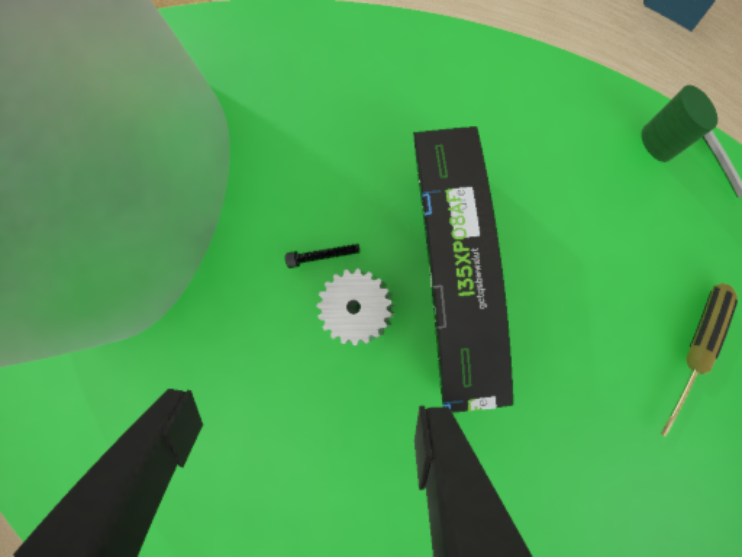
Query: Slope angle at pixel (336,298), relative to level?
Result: ~0 degrees.
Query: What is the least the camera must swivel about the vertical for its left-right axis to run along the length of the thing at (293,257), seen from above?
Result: ~8 degrees.
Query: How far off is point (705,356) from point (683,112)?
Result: ~0.116 m.
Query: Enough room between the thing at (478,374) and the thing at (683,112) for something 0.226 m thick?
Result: No.
